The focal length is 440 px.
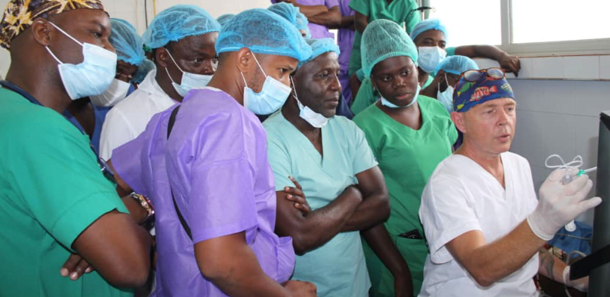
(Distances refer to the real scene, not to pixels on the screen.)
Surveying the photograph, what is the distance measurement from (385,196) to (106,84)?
1187mm

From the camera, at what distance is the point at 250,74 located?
136 centimetres

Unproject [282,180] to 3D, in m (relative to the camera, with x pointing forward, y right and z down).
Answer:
(1.68, -0.09, 0.12)

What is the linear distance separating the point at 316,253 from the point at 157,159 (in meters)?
0.79

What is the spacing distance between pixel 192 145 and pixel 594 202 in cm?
98

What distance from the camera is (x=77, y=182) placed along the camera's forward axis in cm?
103

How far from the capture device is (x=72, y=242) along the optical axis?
3.37 feet

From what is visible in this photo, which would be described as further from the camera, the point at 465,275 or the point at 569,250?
the point at 569,250

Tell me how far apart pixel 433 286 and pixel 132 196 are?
3.62ft

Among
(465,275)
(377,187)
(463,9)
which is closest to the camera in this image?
(465,275)

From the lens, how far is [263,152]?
48.3 inches

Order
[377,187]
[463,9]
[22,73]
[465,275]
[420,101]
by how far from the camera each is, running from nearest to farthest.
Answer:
1. [22,73]
2. [465,275]
3. [377,187]
4. [420,101]
5. [463,9]

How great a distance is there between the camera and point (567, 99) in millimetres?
2779

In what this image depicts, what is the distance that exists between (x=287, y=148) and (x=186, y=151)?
739mm

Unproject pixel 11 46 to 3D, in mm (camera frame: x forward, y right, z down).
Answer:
(1270, -849, -294)

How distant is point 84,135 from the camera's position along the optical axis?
124 cm

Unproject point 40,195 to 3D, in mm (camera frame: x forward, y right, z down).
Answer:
(1013, -610, 109)

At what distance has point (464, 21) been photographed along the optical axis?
4.13 m

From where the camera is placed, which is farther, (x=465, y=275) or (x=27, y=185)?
(x=465, y=275)

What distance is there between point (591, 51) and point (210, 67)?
7.64 feet

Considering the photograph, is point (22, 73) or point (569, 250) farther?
point (569, 250)

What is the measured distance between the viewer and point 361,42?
2.48 metres

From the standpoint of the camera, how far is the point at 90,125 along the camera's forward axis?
2.18 metres
